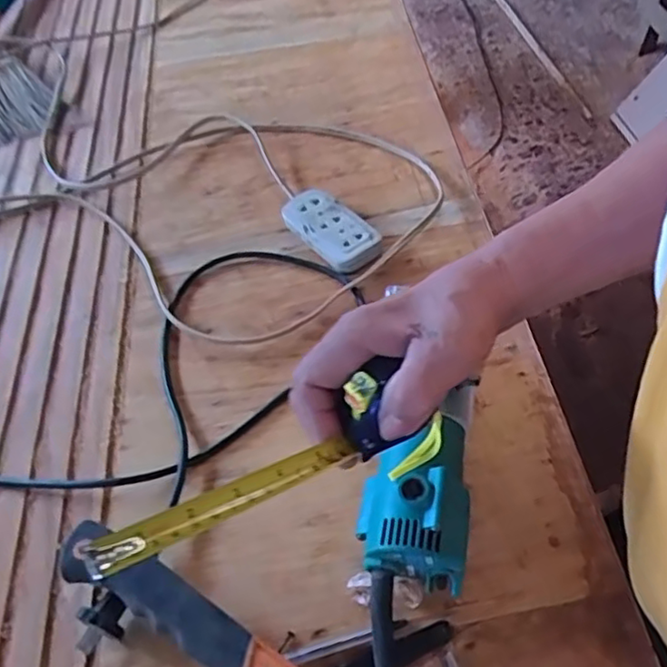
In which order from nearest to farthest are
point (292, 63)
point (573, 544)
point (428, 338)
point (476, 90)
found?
point (428, 338), point (573, 544), point (292, 63), point (476, 90)

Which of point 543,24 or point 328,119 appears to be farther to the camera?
point 543,24

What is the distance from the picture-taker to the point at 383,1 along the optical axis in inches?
41.24

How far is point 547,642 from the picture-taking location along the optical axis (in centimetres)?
42.2

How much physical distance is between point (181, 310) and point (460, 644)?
1.344 ft

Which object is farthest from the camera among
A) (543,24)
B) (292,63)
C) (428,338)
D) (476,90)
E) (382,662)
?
(543,24)

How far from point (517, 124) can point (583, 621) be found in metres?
1.893

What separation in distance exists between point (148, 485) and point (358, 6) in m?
0.838

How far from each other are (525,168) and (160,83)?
1.248m

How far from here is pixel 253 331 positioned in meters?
0.636

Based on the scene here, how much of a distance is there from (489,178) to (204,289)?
1.490 m

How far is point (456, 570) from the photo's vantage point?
1.382 ft

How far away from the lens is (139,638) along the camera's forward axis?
1.538ft

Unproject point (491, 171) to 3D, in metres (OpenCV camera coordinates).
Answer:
(0.501, -0.509, 1.976)

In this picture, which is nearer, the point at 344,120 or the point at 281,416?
the point at 281,416

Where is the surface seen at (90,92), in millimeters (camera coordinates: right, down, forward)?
(-328, -330, 933)

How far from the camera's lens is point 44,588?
50.9 centimetres

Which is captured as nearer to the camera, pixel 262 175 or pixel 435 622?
pixel 435 622

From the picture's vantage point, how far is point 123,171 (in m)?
0.802

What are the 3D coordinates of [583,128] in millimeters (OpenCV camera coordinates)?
(807, -661, 1998)

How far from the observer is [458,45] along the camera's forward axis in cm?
243.2

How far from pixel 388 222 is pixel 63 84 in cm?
55.1

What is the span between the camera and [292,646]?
44.9cm
